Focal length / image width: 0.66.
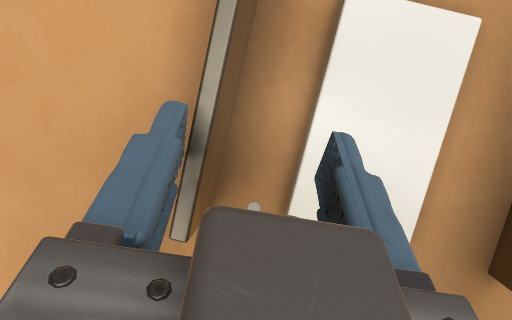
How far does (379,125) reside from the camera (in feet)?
0.68

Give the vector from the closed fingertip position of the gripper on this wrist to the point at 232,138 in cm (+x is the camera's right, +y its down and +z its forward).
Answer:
(-1.6, -0.6, 7.1)

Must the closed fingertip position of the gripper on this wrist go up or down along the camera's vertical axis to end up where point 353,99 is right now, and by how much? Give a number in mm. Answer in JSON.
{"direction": "up", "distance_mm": 29}

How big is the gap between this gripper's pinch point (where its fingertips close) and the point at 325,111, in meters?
0.07

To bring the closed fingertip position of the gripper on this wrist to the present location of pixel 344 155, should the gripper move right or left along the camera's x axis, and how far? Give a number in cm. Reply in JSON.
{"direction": "right", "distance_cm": 3.6}

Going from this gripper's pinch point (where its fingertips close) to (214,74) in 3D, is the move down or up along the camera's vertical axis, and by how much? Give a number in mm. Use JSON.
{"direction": "up", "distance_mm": 31}

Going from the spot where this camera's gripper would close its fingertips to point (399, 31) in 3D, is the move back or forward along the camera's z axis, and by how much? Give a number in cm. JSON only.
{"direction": "forward", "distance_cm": 4.3}

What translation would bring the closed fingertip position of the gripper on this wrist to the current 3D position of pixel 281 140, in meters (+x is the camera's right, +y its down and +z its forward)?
(0.017, -0.005, 0.070)

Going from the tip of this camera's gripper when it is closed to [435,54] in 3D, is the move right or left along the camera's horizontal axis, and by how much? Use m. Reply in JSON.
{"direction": "right", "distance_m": 0.106}

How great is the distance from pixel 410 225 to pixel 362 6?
136 millimetres

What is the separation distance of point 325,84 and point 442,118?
7.3 centimetres

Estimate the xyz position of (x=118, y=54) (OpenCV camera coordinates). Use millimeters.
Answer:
(-91, -70, 226)

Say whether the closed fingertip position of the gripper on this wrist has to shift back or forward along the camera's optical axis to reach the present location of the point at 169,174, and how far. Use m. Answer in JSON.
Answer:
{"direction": "back", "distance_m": 0.048}

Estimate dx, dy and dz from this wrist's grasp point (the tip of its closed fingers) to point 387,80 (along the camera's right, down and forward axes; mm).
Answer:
(79, -40, 46)

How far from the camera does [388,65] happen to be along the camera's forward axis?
0.20 m

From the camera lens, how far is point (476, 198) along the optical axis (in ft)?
0.74

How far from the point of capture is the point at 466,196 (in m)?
0.23

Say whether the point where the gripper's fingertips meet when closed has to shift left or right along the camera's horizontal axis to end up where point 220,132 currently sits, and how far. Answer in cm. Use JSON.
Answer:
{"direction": "left", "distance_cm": 1.9}

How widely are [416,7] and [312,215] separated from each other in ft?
0.45

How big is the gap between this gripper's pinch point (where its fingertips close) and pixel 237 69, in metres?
0.06
